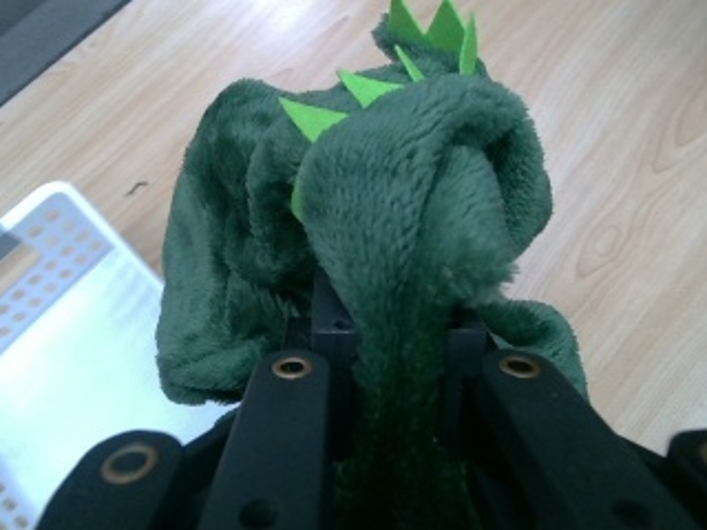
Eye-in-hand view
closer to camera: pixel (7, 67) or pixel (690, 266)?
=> pixel (690, 266)
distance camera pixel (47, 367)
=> 0.322 m
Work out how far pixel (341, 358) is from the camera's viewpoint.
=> 0.084 m
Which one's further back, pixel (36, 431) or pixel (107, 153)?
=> pixel (107, 153)
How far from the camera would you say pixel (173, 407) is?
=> 0.307 m
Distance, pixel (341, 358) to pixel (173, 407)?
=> 0.262 m
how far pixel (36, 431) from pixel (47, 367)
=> 0.042 m
